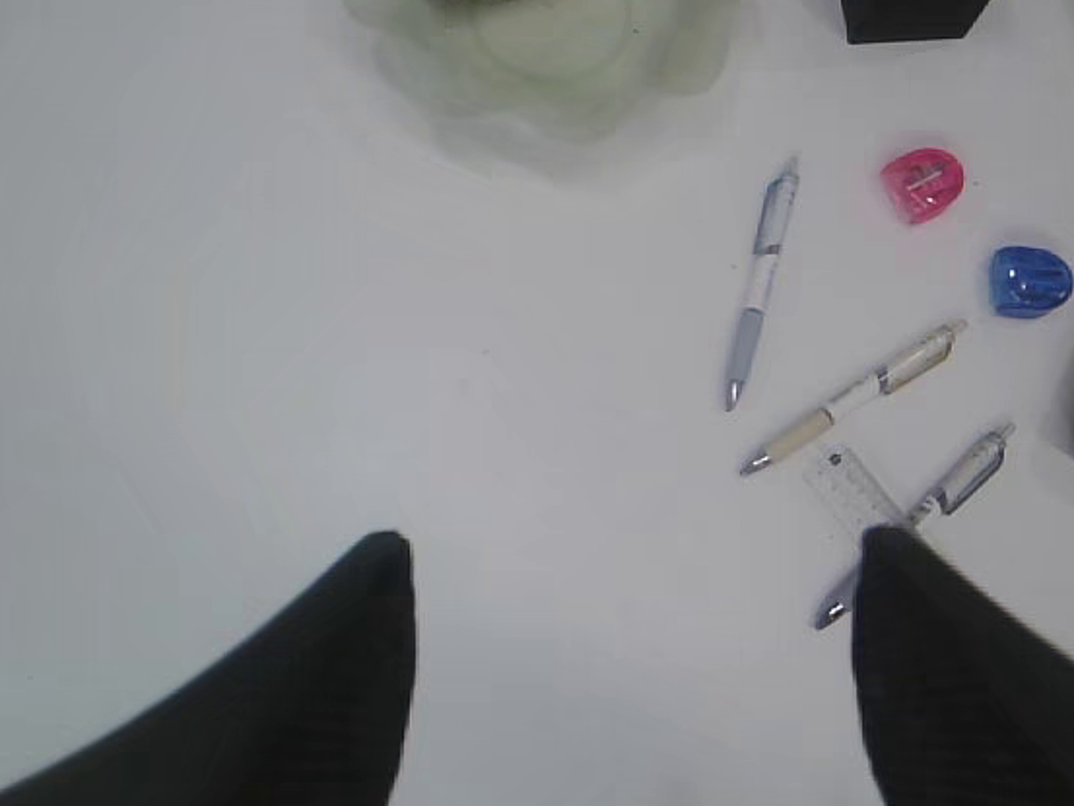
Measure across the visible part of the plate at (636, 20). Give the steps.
True size ≈ 19.5 cm
Edge pixels: (358, 20), (733, 20)
Apparent size = 733 - 358 = 375 px
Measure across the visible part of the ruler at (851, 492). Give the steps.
True size ≈ 2.7 cm
Edge pixels: (830, 509), (872, 477)
Apparent size = √((872 - 830)² + (509 - 477)²) = 53 px
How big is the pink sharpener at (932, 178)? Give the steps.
True size ≈ 3.9 cm
Edge pixels: (894, 200), (958, 164)
Apparent size = √((958 - 894)² + (200 - 164)²) = 73 px
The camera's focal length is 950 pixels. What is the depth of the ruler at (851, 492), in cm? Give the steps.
Distance from the camera = focal length · true size / apparent size = 950 · 2.7 / 53 = 48.4 cm
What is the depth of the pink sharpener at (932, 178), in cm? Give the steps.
Distance from the camera = focal length · true size / apparent size = 950 · 3.9 / 73 = 50.8 cm
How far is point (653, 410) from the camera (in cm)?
49.2
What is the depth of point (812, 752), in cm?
45.2
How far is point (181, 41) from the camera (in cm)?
53.1
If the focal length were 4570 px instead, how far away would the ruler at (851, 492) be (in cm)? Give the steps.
Distance from the camera = focal length · true size / apparent size = 4570 · 2.7 / 53 = 232.8 cm
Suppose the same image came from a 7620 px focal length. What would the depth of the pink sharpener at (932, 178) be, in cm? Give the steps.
Distance from the camera = focal length · true size / apparent size = 7620 · 3.9 / 73 = 407.1 cm
